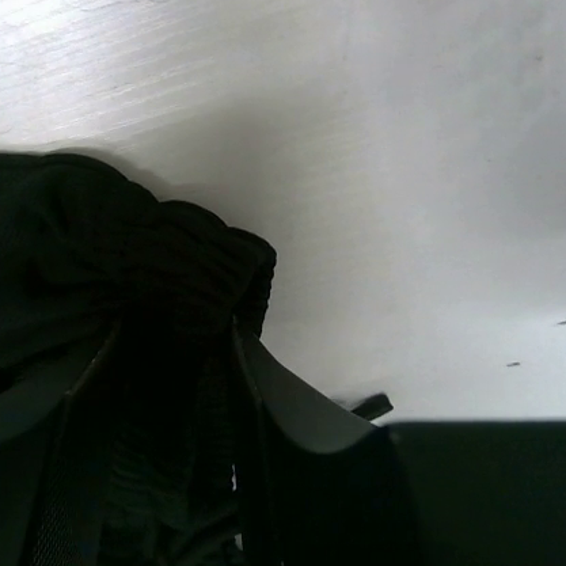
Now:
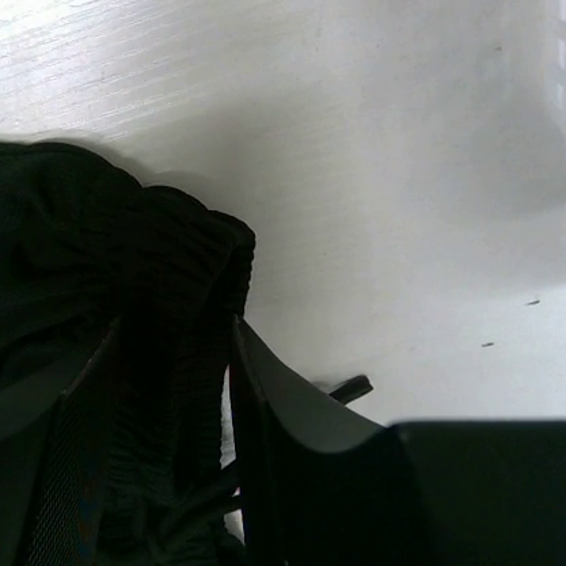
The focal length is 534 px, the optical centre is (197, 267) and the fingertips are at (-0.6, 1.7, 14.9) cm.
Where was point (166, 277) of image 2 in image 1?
[181, 296]
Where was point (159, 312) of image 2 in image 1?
[172, 332]
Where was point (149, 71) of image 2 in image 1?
[165, 79]
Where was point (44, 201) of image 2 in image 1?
[56, 218]
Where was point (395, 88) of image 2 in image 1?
[426, 100]
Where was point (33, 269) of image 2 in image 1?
[45, 285]
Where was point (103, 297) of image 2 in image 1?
[114, 315]
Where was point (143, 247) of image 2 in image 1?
[157, 264]
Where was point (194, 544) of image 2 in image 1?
[204, 562]
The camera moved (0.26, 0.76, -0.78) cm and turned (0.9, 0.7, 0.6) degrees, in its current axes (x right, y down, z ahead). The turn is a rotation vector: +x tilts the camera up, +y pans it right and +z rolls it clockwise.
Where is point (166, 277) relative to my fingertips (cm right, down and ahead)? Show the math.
Same point in image 1: (181, 296)
Lens distortion: small
With the camera's turn undone = (181, 296) rotated by (-0.9, -0.7, -0.6) degrees = (175, 305)
Disparity in y = 305 − 277 = 28 px
Pixels from centre = 305 − 267 = 38 px
Depth = (focal length × move down − pixels from centre × move ahead) / disparity = (534 × 0.76 − 38 × (-0.78)) / 28 = (405.84 − (-29.64)) / 28 = 435.48 / 28 = 15.6 cm
Right of the camera = (x − centre x) × depth / focal length = (166 − 197) × 15.6 / 534 = -0.9 cm
Down from the camera = (y − centre y) × depth / focal length = (277 − 267) × 15.6 / 534 = 0.3 cm
Offset = (right, down, depth) − fingertips = (-0.9, 0.3, 15.6) − (-0.6, 1.7, 14.9) = (-0.3, -1.4, 0.7) cm
Between the fingers? maybe
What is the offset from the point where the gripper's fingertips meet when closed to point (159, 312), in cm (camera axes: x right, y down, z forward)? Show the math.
Same point in image 1: (172, 332)
Lens distortion: small
With the camera's turn undone = (172, 332) rotated by (-0.9, -0.7, -0.6) degrees = (166, 341)
Disparity in y = 341 − 312 = 29 px
Pixels from centre = 341 − 267 = 74 px
Depth = (focal length × move down − pixels from centre × move ahead) / disparity = (534 × 0.76 − 74 × (-0.78)) / 29 = (405.84 − (-57.72)) / 29 = 463.56 / 29 = 16.0 cm
Right of the camera = (x − centre x) × depth / focal length = (159 − 197) × 16.0 / 534 = -1.1 cm
Down from the camera = (y − centre y) × depth / focal length = (312 − 267) × 16.0 / 534 = 1.3 cm
Offset = (right, down, depth) − fingertips = (-1.1, 1.3, 16.0) − (-0.6, 1.7, 14.9) = (-0.5, -0.4, 1.1) cm
Between the fingers? maybe
